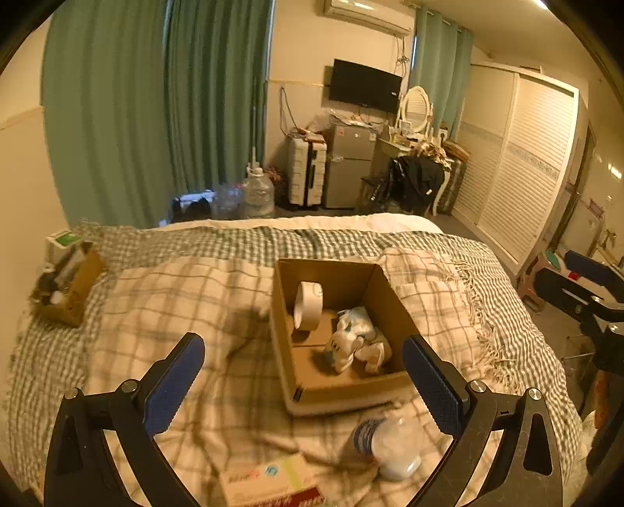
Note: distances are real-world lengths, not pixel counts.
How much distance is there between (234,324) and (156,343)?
14.2cm

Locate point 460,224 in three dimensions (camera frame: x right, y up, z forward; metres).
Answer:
(1.818, 0.488, 2.299)

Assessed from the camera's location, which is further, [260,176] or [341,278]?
[260,176]

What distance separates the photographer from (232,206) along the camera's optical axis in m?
1.871

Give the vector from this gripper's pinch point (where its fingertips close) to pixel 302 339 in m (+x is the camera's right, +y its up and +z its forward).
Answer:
(-0.001, -0.086, 0.260)

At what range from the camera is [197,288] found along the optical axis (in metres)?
0.409

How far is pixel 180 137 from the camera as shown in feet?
5.871

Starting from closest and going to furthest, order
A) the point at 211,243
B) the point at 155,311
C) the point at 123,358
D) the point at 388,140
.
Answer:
the point at 123,358
the point at 155,311
the point at 211,243
the point at 388,140

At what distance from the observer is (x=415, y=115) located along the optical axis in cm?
195.3

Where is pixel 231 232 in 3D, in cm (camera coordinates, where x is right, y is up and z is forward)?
(-18.1, 8.7, 58.7)

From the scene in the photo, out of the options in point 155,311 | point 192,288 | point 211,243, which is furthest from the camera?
point 211,243

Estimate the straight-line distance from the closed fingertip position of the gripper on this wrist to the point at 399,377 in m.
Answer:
0.183

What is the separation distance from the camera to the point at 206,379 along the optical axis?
0.303 m

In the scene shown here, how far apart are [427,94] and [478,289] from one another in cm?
245.0

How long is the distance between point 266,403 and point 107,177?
1.295m

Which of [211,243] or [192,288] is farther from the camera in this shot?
[211,243]

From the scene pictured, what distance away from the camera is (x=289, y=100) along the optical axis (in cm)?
179.7

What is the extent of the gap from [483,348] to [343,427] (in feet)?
1.165

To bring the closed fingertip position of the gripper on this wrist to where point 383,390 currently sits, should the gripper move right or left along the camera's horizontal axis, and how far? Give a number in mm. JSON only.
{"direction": "right", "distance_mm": 100}

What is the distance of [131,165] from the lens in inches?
44.35

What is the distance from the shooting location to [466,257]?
613 millimetres

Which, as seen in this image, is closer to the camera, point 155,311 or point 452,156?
point 155,311

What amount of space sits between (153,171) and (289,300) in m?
1.757

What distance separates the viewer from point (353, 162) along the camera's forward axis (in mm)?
1927

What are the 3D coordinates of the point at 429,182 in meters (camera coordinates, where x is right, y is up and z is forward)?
(0.789, 0.525, 1.283)

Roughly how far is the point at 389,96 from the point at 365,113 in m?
0.331

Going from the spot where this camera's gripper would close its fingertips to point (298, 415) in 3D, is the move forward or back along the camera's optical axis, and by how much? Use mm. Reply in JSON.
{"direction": "forward", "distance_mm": 135}
